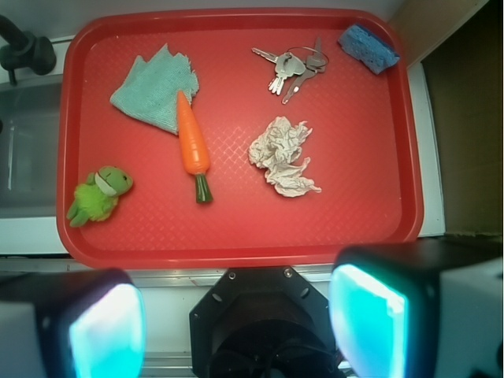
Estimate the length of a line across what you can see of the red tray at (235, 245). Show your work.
True span ≈ 40.0 cm
Edges: (59, 142), (414, 134)
Apparent span = √((414 − 59)² + (142 − 134)²) = 355 px
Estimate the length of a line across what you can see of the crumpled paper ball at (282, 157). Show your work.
True span ≈ 8.5 cm
Edges: (276, 117), (288, 197)
Apparent span = √((288 − 276)² + (197 − 117)²) = 81 px
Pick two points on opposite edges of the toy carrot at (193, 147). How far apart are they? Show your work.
True span ≈ 12.0 cm
Edges: (185, 94), (202, 203)
Apparent span = √((202 − 185)² + (203 − 94)²) = 110 px
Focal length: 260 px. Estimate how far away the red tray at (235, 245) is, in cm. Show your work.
Depth = focal length × true span / apparent span = 260 × 40.0 / 355 = 29.3 cm
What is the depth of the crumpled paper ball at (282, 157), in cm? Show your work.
Depth = focal length × true span / apparent span = 260 × 8.5 / 81 = 27.3 cm
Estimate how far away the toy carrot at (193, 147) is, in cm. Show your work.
Depth = focal length × true span / apparent span = 260 × 12.0 / 110 = 28.4 cm
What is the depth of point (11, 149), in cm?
29.1
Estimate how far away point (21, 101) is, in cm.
29.6
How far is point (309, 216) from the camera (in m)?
0.289
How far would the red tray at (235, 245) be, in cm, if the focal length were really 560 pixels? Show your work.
Depth = focal length × true span / apparent span = 560 × 40.0 / 355 = 63.1 cm
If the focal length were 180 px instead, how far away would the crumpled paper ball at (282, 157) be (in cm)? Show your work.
Depth = focal length × true span / apparent span = 180 × 8.5 / 81 = 18.9 cm
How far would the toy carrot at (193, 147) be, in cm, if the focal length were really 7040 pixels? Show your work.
Depth = focal length × true span / apparent span = 7040 × 12.0 / 110 = 768.0 cm
